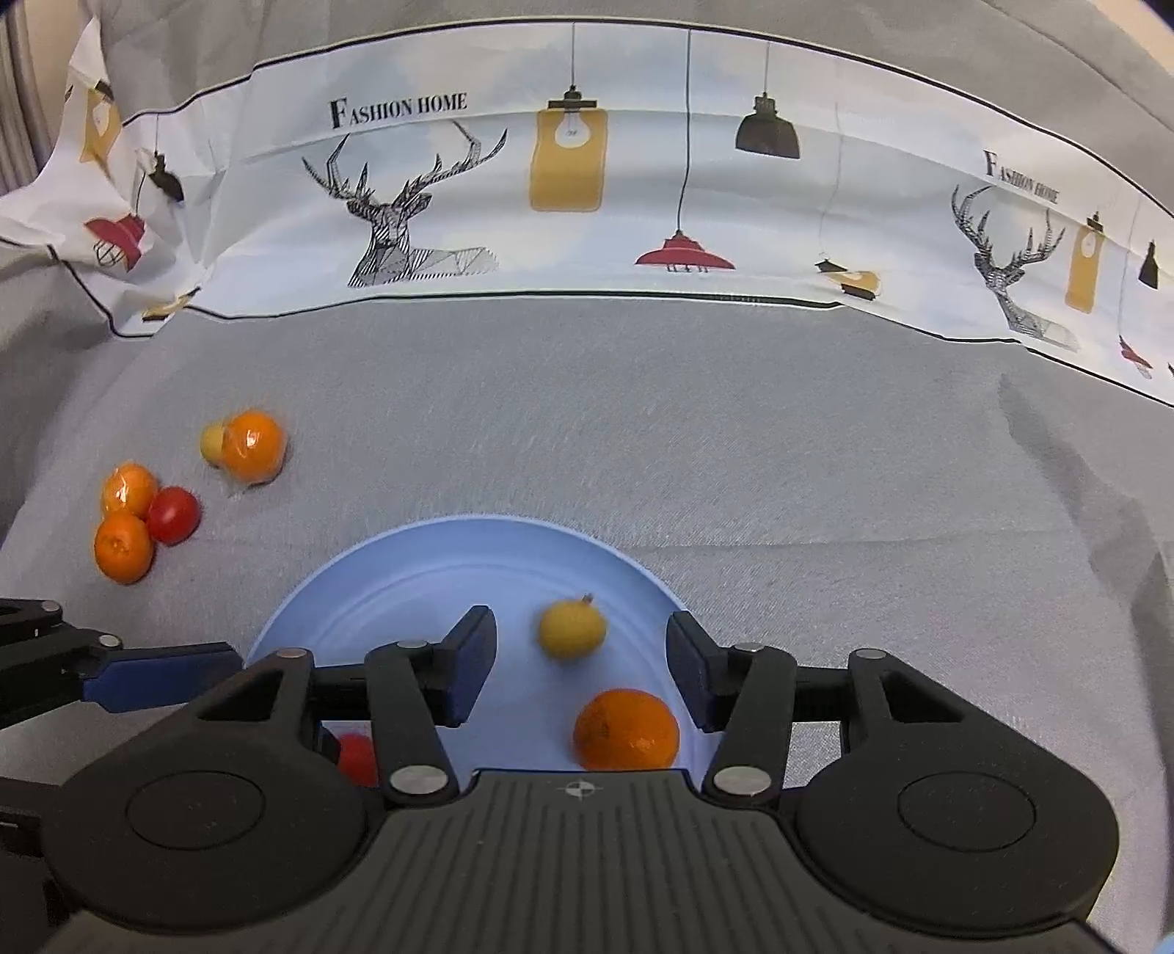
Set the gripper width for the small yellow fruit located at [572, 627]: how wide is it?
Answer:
2.8 centimetres
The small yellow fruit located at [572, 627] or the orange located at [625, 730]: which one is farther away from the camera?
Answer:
the small yellow fruit
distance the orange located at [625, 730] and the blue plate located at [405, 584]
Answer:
11.7 centimetres
